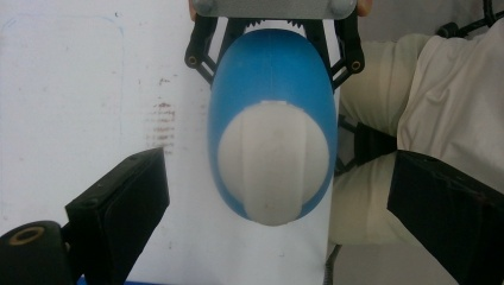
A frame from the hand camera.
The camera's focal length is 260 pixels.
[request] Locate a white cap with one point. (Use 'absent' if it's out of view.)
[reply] (273, 172)
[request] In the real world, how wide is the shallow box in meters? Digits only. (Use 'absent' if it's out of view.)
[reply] absent
